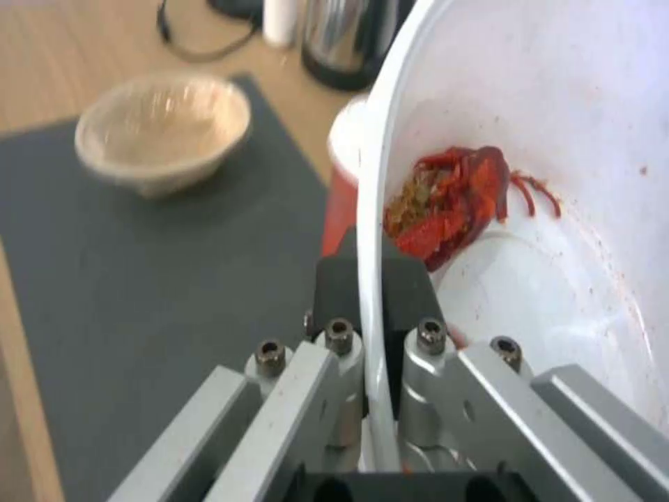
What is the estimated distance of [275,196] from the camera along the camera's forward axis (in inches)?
21.44

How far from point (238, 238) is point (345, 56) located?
0.342 meters

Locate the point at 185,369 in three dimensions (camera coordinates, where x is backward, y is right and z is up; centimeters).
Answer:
(-38.3, -17.1, -10.1)

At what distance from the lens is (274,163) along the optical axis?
0.583 metres

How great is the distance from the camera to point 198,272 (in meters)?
0.447

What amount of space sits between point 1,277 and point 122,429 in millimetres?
208

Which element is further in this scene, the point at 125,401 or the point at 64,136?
the point at 64,136

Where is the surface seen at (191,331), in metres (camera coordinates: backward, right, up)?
(-0.406, -0.174, -0.073)

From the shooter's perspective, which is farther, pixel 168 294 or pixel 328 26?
pixel 328 26

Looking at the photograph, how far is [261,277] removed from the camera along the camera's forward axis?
0.465 m

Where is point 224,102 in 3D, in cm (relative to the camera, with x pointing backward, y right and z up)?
(-52.0, -17.3, 17.2)

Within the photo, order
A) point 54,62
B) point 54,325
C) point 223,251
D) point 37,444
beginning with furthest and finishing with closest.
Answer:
point 54,62, point 223,251, point 54,325, point 37,444

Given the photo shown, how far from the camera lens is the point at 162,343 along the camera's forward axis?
39.2 centimetres

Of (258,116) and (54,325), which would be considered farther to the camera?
(258,116)

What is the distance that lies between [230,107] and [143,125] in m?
0.122

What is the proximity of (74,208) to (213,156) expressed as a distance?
0.191m

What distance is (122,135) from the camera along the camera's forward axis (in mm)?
458

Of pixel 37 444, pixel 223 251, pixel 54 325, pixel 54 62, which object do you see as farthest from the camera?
pixel 54 62

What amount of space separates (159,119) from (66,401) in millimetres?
299

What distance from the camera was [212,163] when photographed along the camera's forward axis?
478mm

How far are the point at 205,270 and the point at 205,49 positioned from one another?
17.22 inches

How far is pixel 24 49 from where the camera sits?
585 mm

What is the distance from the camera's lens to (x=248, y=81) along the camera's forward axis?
678 mm
